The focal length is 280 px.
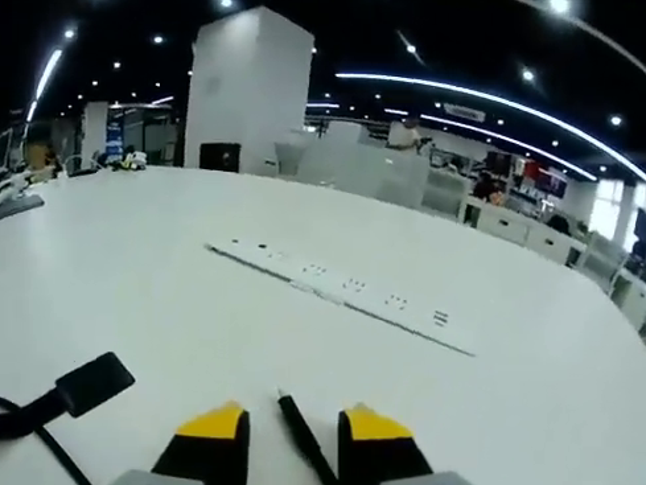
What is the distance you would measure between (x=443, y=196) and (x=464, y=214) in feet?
0.673

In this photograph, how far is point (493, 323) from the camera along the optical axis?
0.232 meters

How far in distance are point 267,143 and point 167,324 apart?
3.012m

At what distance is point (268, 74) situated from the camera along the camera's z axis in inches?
103.19

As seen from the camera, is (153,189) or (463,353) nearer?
(463,353)

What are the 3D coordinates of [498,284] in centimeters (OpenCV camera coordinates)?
(25.0, 5.1, 33.2)

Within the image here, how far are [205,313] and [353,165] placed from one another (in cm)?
84.6

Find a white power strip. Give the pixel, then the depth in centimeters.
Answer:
[346,291], 25.1 centimeters

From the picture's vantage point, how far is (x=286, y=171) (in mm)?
2543

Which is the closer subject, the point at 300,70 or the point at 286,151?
the point at 286,151

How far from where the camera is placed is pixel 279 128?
9.788ft

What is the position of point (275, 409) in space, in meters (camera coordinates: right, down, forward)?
(-0.022, 0.083, 0.120)

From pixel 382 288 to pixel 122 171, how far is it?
137.8 centimetres

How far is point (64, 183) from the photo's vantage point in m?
0.799

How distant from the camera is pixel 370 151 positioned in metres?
0.911

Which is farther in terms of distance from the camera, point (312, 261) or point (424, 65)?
point (424, 65)

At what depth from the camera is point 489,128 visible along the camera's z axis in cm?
499.7

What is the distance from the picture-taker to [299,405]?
0.125 metres
